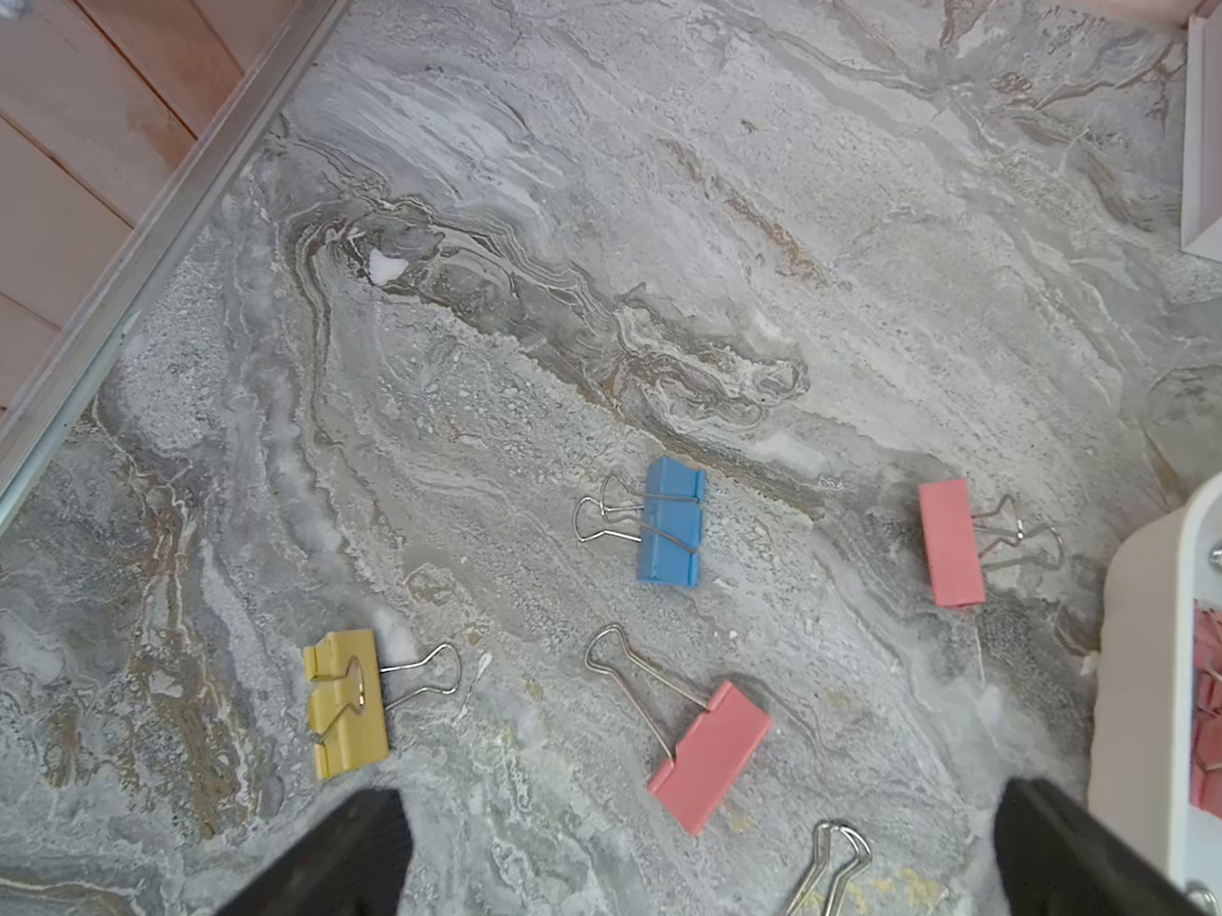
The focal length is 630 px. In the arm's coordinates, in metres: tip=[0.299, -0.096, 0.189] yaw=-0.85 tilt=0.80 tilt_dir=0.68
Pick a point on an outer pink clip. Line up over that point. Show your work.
Outer pink clip: at (701, 769)
Going straight down, the gripper lands at: (685, 728)
Gap right in the picture ≈ 0.007 m
Gap up in the picture ≈ -0.014 m
Picture right, in the arm's axes = (cos(yaw), sin(yaw)) = (cos(-0.85), sin(-0.85)) = (0.660, -0.751)
Picture up, in the arm's axes = (-sin(yaw), cos(yaw)) = (0.751, 0.660)
Move = gap right · picture right + gap up · picture up = 0.007 · (0.660, -0.751) + (-0.014) · (0.751, 0.660) = (-0.006, -0.014) m
Goal = tip + move = (0.299, -0.096) + (-0.006, -0.014) = (0.293, -0.110) m
Distance to move = √((-0.006)² + (-0.014)²) = 0.015 m
Lined up already (within 0.02 m)? 0.015 < 0.02, so yes
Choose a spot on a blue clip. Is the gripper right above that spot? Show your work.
Blue clip: at (676, 485)
Going straight down, the gripper lands at: (685, 728)
Gap right in the picture ≈ -0.005 m
Gap up in the picture ≈ 0.094 m
Picture right, in the arm's axes = (cos(yaw), sin(yaw)) = (cos(-0.85), sin(-0.85)) = (0.660, -0.751)
Picture up, in the arm's axes = (-sin(yaw), cos(yaw)) = (0.751, 0.660)
Move = gap right · picture right + gap up · picture up = -0.005 · (0.660, -0.751) + 0.094 · (0.751, 0.660) = (0.067, 0.066) m
Goal = tip + move = (0.299, -0.096) + (0.067, 0.066) = (0.366, -0.030) m
Distance to move = √(0.067² + 0.066²) = 0.094 m
Lined up (within 0.02 m)? 0.094 ≥ 0.02, so no
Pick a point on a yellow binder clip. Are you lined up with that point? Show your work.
Yellow binder clip: at (346, 714)
Going straight down, the gripper lands at: (685, 728)
Gap right in the picture ≈ -0.132 m
Gap up in the picture ≈ 0.006 m
Picture right, in the arm's axes = (cos(yaw), sin(yaw)) = (cos(-0.85), sin(-0.85)) = (0.660, -0.751)
Picture up, in the arm's axes = (-sin(yaw), cos(yaw)) = (0.751, 0.660)
Move = gap right · picture right + gap up · picture up = -0.132 · (0.660, -0.751) + 0.006 · (0.751, 0.660) = (-0.083, 0.103) m
Goal = tip + move = (0.299, -0.096) + (-0.083, 0.103) = (0.216, 0.007) m
Distance to move = √((-0.083)² + 0.103²) = 0.132 m
Lined up (within 0.02 m)? 0.132 ≥ 0.02, so no
